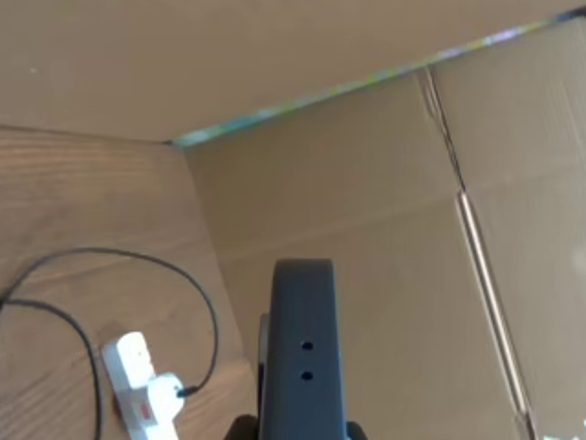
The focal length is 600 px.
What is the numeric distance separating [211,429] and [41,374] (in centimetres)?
34.9

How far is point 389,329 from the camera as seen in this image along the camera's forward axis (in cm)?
99.6

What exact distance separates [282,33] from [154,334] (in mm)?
428

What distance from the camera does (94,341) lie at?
2.214 feet

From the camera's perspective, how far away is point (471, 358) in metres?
0.96

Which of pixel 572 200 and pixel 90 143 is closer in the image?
pixel 90 143

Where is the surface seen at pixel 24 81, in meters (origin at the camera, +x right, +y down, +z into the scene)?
(-0.239, -0.123, 0.538)

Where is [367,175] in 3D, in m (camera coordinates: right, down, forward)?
(0.124, -0.074, 0.995)

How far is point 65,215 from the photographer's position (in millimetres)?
694

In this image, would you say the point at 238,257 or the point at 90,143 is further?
the point at 238,257

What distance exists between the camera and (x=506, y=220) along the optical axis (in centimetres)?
94.3

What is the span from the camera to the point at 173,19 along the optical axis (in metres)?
0.51

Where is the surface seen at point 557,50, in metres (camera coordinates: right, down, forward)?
(0.415, -0.265, 0.924)

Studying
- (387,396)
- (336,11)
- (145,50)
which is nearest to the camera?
(145,50)

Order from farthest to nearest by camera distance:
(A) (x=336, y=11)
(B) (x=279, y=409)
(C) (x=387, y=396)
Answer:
(C) (x=387, y=396) > (A) (x=336, y=11) > (B) (x=279, y=409)

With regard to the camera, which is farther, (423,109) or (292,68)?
(423,109)

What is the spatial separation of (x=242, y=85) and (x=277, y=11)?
0.23 meters

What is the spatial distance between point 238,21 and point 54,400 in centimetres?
40.8

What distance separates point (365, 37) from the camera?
2.368 feet

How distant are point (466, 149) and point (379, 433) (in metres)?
0.50

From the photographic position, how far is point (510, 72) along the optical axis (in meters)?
0.94

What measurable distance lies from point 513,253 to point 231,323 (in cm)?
49.1

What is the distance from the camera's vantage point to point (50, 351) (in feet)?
1.98
